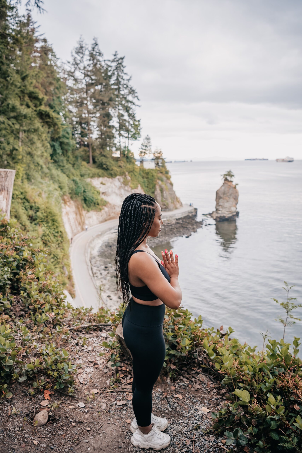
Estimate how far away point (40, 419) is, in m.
2.639
